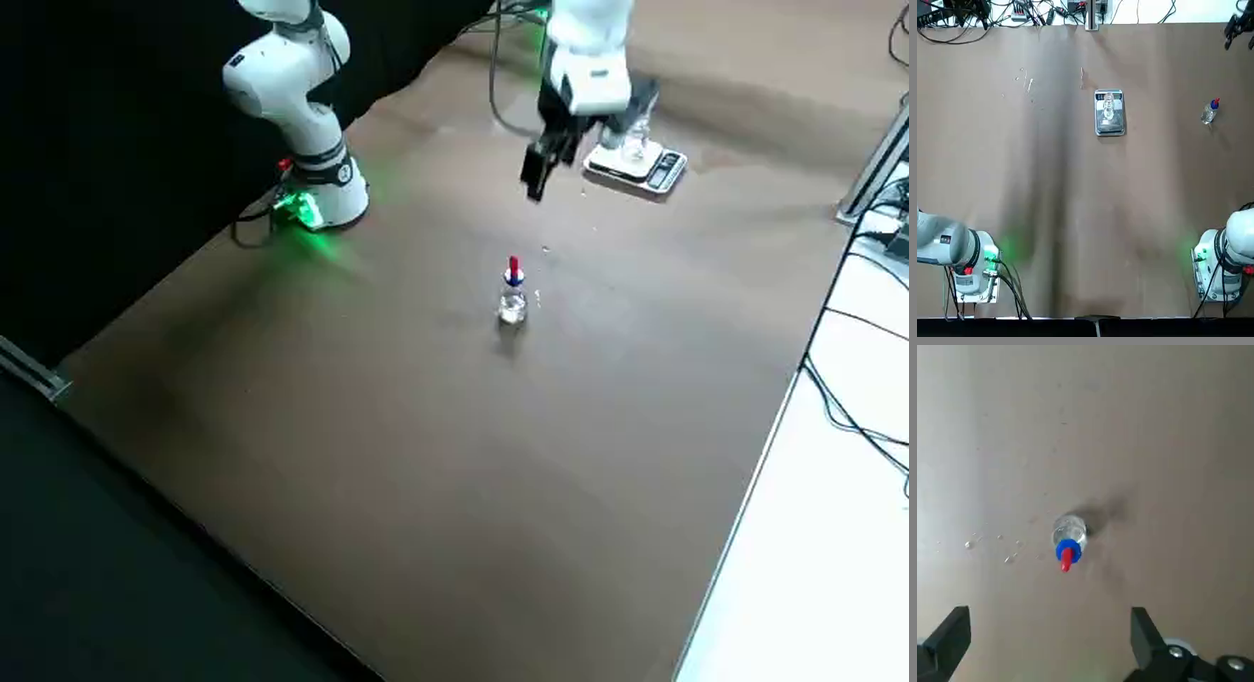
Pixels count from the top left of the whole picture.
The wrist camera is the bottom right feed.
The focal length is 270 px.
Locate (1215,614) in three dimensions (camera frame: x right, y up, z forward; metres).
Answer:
(0.250, -0.196, 0.540)

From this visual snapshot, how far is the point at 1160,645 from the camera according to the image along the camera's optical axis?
10.3 cm

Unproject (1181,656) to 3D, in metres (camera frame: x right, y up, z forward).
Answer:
(0.032, -0.048, 0.093)

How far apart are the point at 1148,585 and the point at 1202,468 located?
0.23 meters

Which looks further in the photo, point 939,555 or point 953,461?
point 939,555

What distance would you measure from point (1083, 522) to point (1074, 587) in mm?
131

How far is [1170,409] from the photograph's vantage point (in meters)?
0.43

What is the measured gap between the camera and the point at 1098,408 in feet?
1.39

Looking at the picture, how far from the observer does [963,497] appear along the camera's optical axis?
44.5 centimetres

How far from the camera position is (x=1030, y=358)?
1.299ft

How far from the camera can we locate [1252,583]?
0.53m

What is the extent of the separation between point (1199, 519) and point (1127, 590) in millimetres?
182

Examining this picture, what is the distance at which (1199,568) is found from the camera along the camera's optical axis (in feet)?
1.67

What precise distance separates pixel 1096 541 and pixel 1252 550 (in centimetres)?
28.4

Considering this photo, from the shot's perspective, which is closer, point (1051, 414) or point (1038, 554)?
point (1051, 414)

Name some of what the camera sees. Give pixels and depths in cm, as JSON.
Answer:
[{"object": "dropper bottle", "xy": [1069, 540], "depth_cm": 36.9}]

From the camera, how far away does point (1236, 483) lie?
0.47 metres
